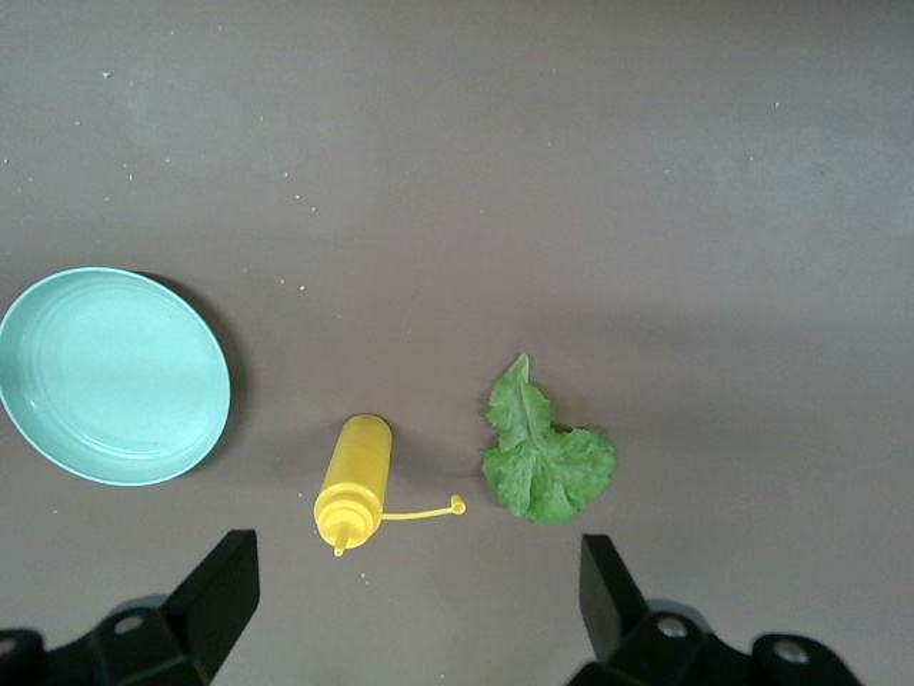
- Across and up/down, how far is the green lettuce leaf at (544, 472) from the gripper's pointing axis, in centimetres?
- 9.3 centimetres right and 10.0 centimetres down
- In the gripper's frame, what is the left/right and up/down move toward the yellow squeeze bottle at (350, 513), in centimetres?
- 6.2 centimetres left and 7.9 centimetres down
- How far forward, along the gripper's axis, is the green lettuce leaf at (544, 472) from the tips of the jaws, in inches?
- roughly 13.6 inches
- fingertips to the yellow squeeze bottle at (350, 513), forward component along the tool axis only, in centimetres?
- roughly 20.4 centimetres
